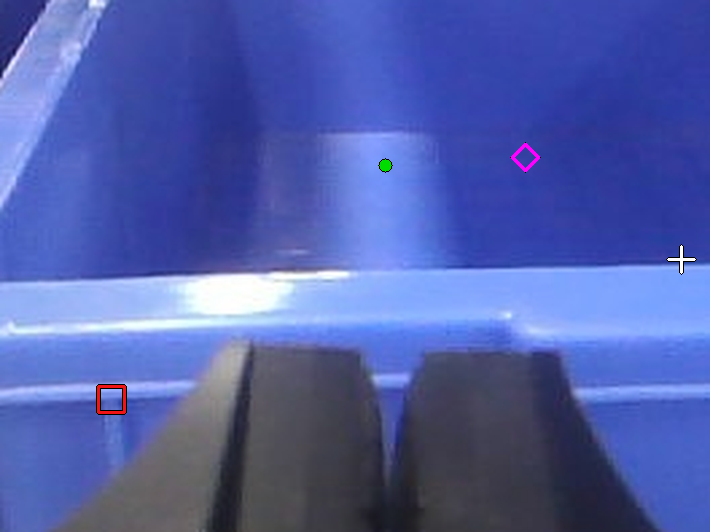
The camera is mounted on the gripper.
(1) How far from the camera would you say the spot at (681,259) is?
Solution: 59.5 centimeters
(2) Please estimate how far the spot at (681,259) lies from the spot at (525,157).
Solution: 12.1 centimeters
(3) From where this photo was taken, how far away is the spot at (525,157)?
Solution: 68.9 centimeters
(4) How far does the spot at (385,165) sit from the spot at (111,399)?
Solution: 44.4 centimeters
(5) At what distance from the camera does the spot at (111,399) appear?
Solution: 24.8 centimeters
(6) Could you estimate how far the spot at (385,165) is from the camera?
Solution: 68.1 centimeters
